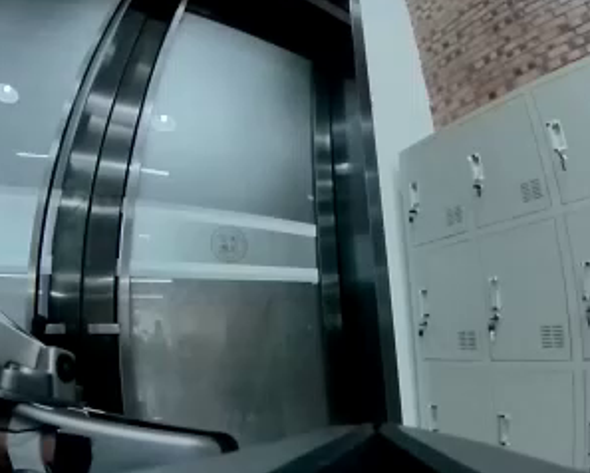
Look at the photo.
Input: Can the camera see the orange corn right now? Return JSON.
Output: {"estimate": false}
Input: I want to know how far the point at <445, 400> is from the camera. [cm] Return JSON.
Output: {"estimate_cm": 86.6}
